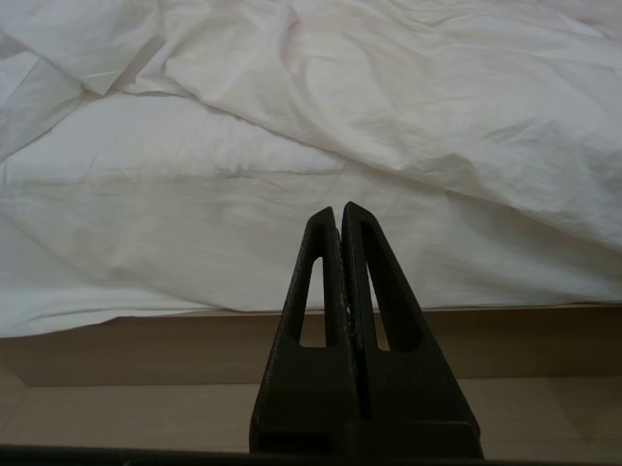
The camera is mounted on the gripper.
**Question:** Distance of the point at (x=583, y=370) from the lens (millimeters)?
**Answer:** 826 millimeters

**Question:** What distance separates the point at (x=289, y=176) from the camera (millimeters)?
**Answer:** 502 millimeters

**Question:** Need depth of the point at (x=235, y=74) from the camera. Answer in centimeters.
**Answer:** 51.4 centimeters

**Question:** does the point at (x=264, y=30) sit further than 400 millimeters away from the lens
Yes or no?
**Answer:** yes

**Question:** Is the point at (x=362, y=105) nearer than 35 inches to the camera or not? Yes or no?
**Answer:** yes

